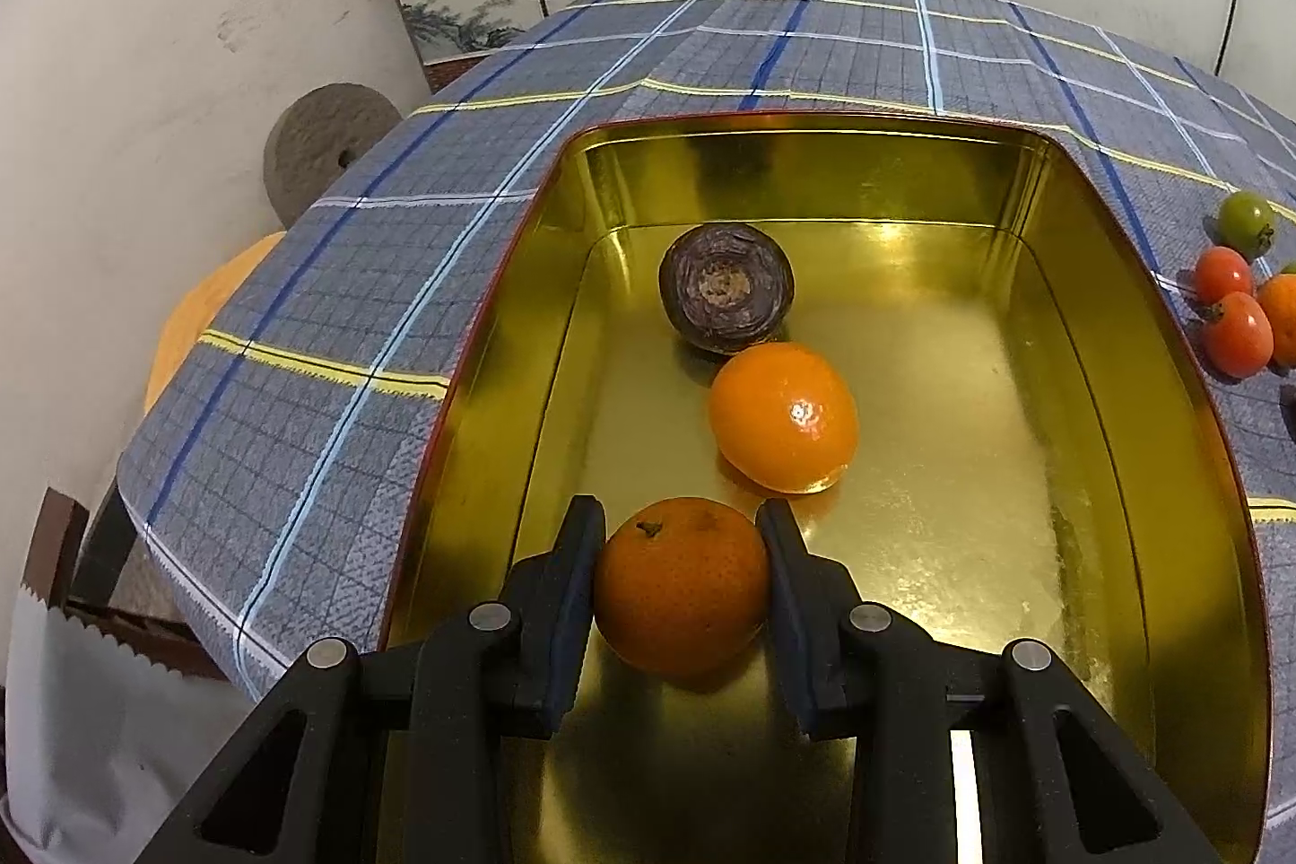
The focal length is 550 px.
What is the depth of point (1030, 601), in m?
0.111
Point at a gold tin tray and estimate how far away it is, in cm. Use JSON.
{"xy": [1151, 408], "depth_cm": 10.7}
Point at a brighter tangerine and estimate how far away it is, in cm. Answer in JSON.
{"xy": [785, 417], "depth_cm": 12.2}
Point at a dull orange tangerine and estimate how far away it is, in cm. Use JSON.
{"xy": [682, 583], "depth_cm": 9.3}
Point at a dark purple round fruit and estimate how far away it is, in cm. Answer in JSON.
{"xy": [726, 287], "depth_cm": 15.6}
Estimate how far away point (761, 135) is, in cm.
17.2
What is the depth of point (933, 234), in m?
0.191
